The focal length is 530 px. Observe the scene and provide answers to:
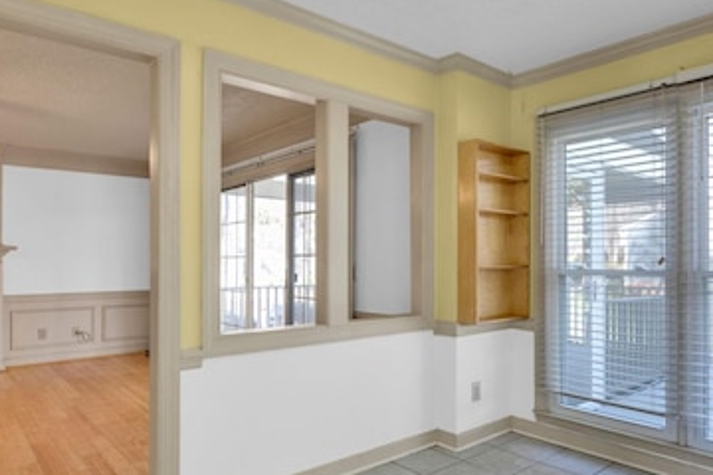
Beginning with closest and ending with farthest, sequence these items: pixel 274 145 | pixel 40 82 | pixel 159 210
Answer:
pixel 159 210 < pixel 40 82 < pixel 274 145

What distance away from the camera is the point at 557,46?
3230mm

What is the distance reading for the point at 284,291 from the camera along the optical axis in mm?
5948

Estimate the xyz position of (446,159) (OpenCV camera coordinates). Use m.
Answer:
(0.63, -0.53, 3.53)

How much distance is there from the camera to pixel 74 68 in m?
4.03

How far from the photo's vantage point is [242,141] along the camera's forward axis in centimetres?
604

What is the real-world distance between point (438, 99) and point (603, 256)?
152 cm

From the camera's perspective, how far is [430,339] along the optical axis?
3.57 metres

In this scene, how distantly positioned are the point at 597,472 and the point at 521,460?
0.45 metres

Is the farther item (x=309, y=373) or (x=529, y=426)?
(x=529, y=426)

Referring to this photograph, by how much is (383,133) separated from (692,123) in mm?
2372

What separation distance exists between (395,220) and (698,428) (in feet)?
8.38

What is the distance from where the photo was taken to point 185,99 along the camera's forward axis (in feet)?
8.49

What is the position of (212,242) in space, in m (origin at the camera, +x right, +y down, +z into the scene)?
(-0.67, 0.03, 2.65)

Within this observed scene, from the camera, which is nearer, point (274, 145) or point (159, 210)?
point (159, 210)

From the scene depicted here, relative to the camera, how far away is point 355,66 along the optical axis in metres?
3.23

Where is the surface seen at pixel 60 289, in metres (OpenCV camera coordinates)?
(-3.62, 0.67, 7.06)

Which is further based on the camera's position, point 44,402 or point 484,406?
point 44,402

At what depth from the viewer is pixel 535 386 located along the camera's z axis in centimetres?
355

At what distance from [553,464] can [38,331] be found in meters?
6.29

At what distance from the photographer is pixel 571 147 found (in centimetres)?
342

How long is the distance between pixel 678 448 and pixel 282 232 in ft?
14.1

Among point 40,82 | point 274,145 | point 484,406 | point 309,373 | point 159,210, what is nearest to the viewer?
point 159,210
